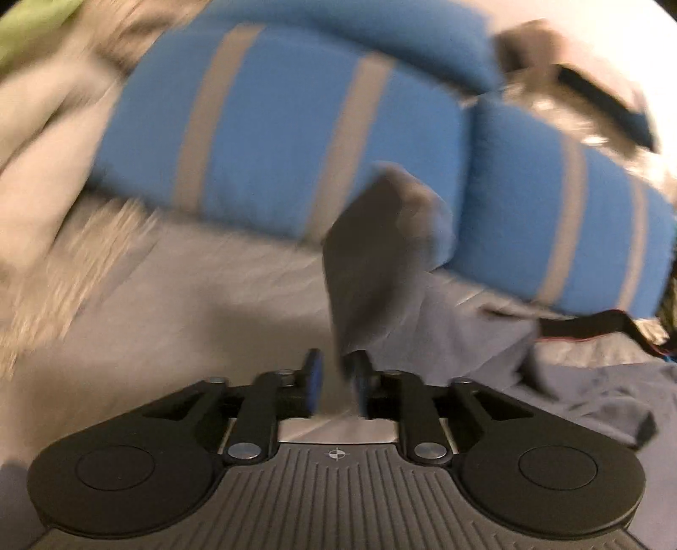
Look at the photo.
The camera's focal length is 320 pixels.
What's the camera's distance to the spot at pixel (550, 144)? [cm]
38.4 centimeters

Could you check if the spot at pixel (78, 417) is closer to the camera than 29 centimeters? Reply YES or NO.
YES

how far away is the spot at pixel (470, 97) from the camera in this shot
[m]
0.447 meters

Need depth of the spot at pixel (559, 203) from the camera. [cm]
39.4 centimeters

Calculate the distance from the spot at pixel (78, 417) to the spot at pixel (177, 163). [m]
0.346 meters

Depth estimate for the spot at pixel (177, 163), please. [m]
0.377 meters

